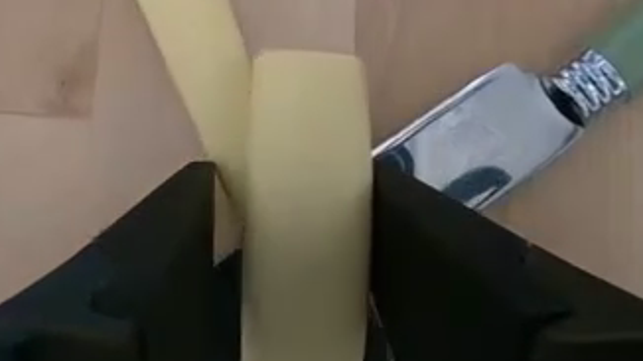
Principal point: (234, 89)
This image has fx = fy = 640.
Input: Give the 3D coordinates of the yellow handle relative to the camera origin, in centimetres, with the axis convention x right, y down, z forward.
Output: [1.0, 1.4, 9.5]
